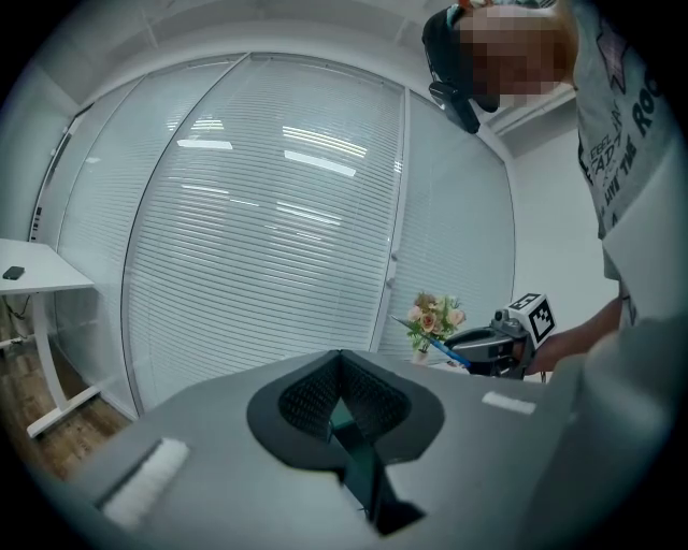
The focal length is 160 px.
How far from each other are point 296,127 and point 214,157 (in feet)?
1.175

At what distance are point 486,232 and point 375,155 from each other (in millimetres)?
800

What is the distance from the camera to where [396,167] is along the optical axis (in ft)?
2.099

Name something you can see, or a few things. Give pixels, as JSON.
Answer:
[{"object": "scissors", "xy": [445, 349]}]

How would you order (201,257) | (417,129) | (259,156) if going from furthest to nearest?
1. (417,129)
2. (259,156)
3. (201,257)

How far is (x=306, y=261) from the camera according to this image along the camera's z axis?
1.810ft

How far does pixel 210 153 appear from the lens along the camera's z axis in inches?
17.89

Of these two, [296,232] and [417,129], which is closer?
[296,232]

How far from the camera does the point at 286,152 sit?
531mm

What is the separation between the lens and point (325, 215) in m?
0.567

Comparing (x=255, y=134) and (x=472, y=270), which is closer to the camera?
(x=255, y=134)

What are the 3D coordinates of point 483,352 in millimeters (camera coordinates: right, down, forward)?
(210, 119, 181)

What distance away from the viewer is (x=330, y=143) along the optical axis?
0.572 metres

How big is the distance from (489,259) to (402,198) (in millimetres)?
702

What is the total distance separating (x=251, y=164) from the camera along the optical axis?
500mm

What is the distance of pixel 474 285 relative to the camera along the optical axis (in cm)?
74.2

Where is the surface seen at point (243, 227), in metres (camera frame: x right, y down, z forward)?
(-0.338, -0.158, 0.500)

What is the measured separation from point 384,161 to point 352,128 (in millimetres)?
221
